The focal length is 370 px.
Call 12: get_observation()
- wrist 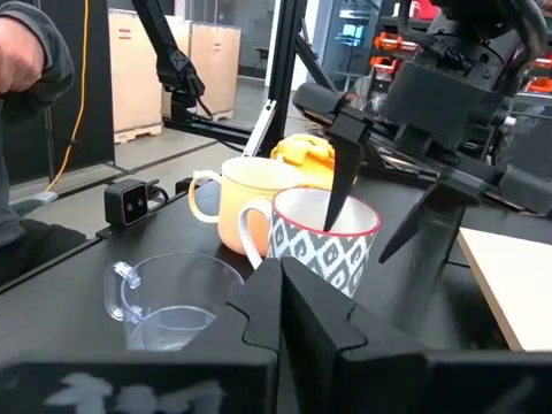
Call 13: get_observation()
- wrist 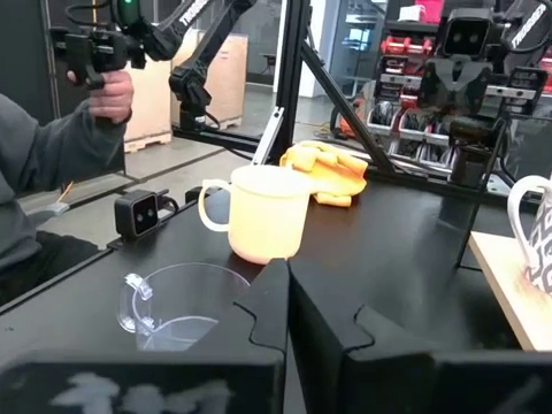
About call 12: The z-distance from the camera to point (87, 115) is 265.0cm.
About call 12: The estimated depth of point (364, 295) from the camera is 38.0cm.
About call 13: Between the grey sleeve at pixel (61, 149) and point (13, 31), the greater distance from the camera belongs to point (13, 31).
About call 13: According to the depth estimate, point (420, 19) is 228.9cm from the camera.
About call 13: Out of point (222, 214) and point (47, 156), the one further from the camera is point (47, 156).
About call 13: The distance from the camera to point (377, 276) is 41.9cm.
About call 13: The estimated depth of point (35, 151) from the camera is 71.1cm.
